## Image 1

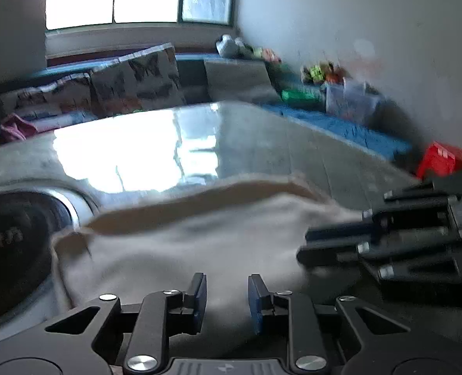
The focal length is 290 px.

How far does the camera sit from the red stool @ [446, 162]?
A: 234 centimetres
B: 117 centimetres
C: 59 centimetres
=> B: 117 centimetres
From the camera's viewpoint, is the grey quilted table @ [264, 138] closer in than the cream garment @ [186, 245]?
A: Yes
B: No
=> B: No
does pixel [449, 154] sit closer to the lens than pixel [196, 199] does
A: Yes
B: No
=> B: No
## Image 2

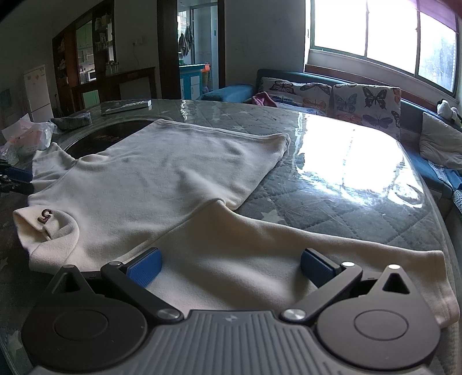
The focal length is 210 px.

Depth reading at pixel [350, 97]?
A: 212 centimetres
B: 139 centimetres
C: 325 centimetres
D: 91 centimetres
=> B: 139 centimetres
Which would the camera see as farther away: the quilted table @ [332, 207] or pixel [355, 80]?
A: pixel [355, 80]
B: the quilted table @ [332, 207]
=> A: pixel [355, 80]
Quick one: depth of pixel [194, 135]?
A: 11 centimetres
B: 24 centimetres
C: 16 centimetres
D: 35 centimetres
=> D: 35 centimetres
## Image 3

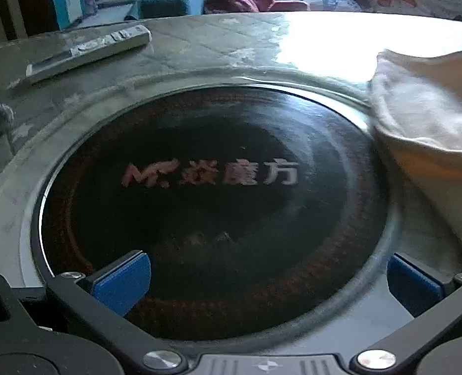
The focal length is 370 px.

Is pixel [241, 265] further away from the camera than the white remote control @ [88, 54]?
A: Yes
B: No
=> B: No
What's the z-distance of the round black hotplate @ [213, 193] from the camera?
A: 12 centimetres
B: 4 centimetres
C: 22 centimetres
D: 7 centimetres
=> C: 22 centimetres
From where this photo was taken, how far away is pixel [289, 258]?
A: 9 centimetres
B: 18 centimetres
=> B: 18 centimetres
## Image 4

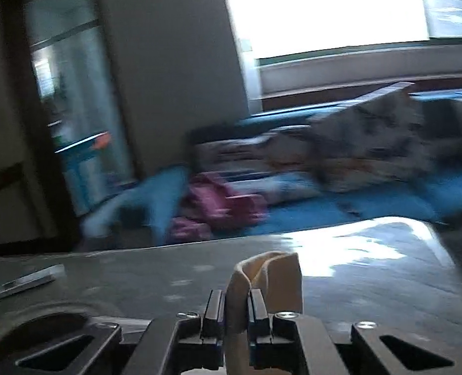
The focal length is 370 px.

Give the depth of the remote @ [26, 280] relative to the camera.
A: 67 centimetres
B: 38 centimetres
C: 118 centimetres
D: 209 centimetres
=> A: 67 centimetres
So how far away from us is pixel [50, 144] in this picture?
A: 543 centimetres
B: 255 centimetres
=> B: 255 centimetres
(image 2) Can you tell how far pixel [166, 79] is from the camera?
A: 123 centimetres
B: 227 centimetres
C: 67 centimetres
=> B: 227 centimetres
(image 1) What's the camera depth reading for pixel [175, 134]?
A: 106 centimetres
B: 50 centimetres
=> B: 50 centimetres
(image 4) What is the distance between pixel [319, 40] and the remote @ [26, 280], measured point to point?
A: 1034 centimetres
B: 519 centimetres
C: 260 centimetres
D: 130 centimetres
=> C: 260 centimetres
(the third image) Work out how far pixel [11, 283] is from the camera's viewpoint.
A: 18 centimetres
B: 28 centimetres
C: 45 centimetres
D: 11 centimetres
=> A: 18 centimetres
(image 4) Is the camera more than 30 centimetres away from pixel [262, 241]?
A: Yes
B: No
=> A: Yes
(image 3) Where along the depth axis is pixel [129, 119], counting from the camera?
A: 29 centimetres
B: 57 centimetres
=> A: 29 centimetres
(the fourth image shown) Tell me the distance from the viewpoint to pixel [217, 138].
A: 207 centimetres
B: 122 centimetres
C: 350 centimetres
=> A: 207 centimetres
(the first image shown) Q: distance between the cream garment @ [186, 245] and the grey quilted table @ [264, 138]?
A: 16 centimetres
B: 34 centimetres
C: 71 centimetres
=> B: 34 centimetres
